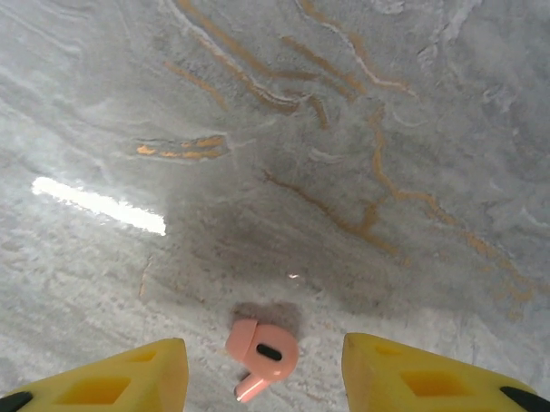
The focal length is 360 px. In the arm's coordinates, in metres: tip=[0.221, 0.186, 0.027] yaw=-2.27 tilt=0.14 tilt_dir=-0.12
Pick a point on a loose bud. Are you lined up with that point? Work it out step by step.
Loose bud: pixel (261, 354)
Where the gripper would land: (268, 318)
Error right in the picture: about -0.001 m
Error up in the picture: about -0.010 m
Picture right, in the arm's axes = (cos(yaw), sin(yaw)) = (cos(-2.27), sin(-2.27)) = (-0.644, -0.765)
Picture up, in the arm's axes = (-sin(yaw), cos(yaw)) = (0.765, -0.644)
Move = error right * picture right + error up * picture up = -0.001 * (-0.644, -0.765) + (-0.010) * (0.765, -0.644) = (-0.007, 0.007) m
Goal = tip + move = (0.221, 0.186) + (-0.007, 0.007) = (0.214, 0.193) m
Distance to move = sqrt((-0.007)^2 + 0.007^2) = 0.010 m
Lined up (within 0.02 m)? 0.010 < 0.02, so yes
